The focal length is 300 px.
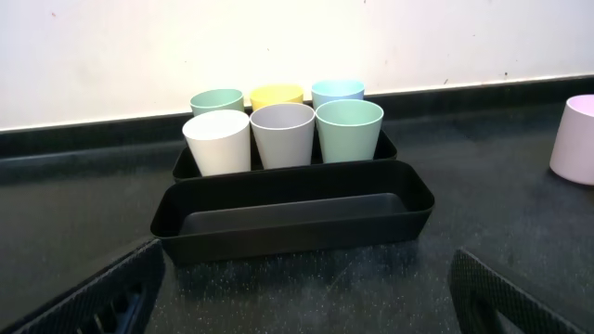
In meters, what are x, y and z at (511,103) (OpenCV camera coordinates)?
(0.381, -0.111, 0.513)

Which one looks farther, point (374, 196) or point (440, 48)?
point (440, 48)

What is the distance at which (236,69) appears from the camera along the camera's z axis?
0.453m

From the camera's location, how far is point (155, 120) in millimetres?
480

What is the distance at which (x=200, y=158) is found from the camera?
1.113ft

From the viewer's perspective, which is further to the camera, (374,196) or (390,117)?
(390,117)

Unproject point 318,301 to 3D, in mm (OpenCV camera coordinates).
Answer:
(23, 109, 245)

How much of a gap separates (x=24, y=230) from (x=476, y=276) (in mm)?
449

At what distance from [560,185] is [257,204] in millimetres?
350

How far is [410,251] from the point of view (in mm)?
280

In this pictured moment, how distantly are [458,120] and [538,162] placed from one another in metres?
0.150

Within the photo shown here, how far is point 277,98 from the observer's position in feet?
1.410

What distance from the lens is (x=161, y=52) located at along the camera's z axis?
0.440 m

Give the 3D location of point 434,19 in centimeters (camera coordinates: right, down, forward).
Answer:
(21.8, -22.4, 45.1)

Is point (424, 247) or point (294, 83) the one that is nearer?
point (424, 247)

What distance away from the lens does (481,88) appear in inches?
19.60

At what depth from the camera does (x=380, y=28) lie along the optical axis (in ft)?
1.466

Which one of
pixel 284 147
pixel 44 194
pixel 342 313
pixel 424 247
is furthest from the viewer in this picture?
pixel 44 194

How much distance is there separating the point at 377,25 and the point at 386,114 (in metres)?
0.137

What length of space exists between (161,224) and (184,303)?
8.4 centimetres

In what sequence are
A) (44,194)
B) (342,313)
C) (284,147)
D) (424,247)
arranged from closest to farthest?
(342,313), (424,247), (284,147), (44,194)

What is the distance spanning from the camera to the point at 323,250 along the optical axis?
288mm

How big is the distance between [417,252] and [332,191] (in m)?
0.109
